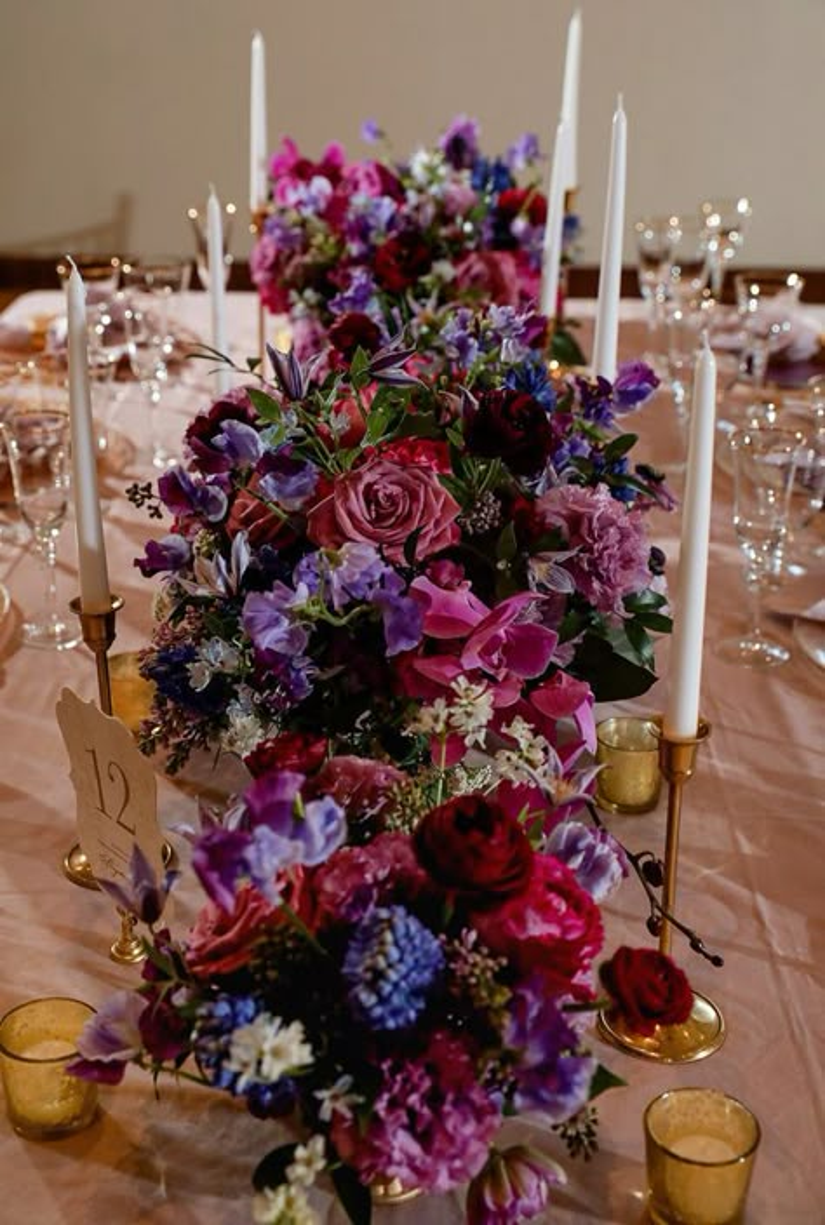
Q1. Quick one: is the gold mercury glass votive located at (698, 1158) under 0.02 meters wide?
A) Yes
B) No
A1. B

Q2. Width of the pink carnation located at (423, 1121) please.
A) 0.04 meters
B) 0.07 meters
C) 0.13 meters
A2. B

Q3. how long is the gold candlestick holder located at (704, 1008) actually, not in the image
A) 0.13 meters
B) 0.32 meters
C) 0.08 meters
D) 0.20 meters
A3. D

